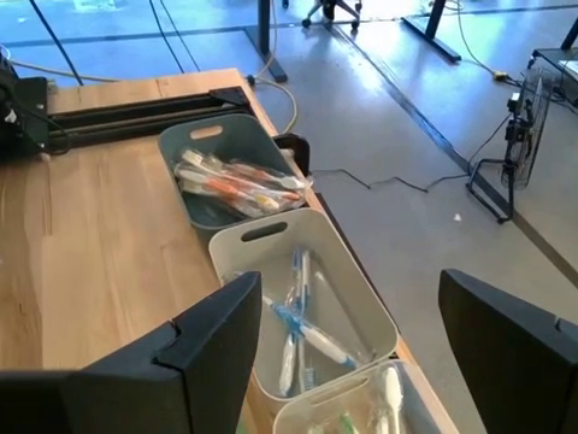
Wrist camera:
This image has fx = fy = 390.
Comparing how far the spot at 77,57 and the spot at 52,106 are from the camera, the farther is the spot at 77,57.
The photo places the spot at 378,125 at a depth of 7 ft.
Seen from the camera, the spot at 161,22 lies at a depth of 9 ft.
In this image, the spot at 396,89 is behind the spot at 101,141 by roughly 6 ft.
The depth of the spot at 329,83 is 8 ft.
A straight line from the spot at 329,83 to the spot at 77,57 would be 5 ft long.
